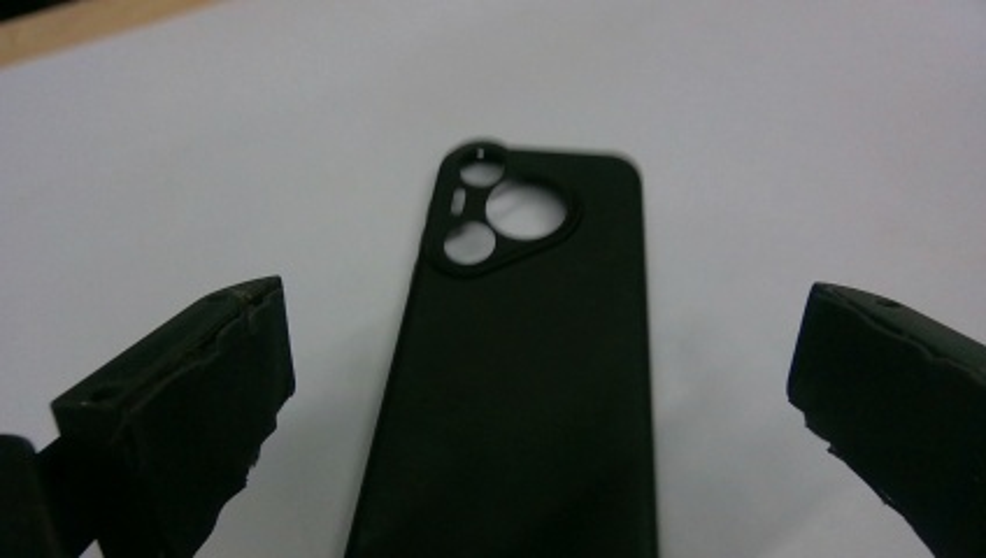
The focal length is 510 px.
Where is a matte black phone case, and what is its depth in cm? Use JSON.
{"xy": [512, 463], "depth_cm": 13.4}
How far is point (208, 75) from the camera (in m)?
0.24
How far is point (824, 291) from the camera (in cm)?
8.2
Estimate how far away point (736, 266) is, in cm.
17.6
